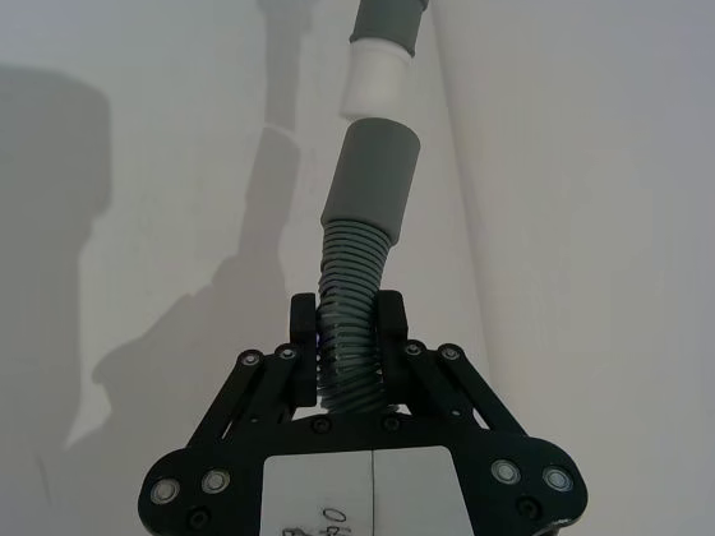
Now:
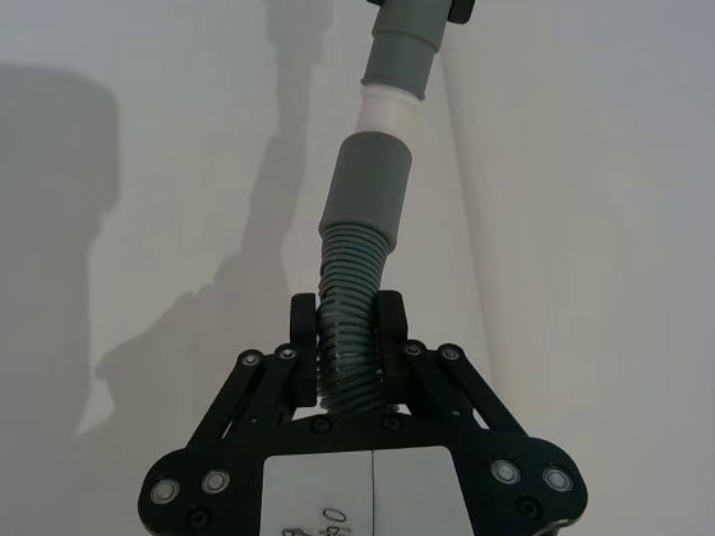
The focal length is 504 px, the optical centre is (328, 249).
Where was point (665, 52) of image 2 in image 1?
[651, 32]
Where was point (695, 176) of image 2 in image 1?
[679, 152]
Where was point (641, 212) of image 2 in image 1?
[627, 188]
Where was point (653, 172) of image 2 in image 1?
[638, 149]
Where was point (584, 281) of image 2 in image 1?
[572, 257]
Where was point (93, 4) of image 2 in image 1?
out of view
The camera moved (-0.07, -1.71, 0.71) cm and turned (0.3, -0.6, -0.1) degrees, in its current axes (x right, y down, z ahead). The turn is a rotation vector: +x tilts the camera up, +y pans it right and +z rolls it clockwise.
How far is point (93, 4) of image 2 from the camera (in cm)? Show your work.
In image 1: out of view, so can't triangulate
Depth ≈ 18.8 cm
